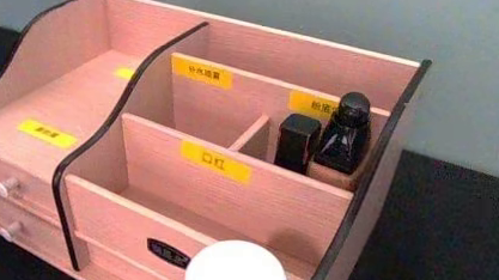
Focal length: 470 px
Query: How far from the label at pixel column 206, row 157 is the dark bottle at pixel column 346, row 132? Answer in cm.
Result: around 8.4 cm
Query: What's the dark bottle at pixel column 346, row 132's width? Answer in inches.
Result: around 0.9 in
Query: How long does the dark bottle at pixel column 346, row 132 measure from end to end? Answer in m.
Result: around 0.042 m
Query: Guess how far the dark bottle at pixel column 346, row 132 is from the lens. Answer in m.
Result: around 0.256 m
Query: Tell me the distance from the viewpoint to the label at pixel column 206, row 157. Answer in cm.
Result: around 29.0 cm
